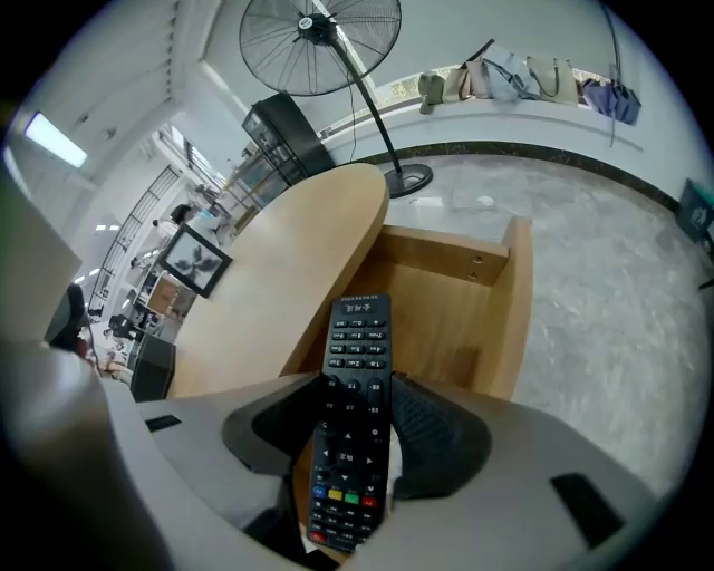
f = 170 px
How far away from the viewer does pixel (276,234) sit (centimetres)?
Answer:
26.5 centimetres
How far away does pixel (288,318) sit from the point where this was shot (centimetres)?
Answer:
14.1 centimetres
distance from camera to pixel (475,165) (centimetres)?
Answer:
82.0 centimetres
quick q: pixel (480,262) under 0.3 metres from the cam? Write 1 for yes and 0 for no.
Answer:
1
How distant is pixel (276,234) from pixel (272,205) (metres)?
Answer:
0.223 metres
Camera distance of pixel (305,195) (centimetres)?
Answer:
30.6 centimetres
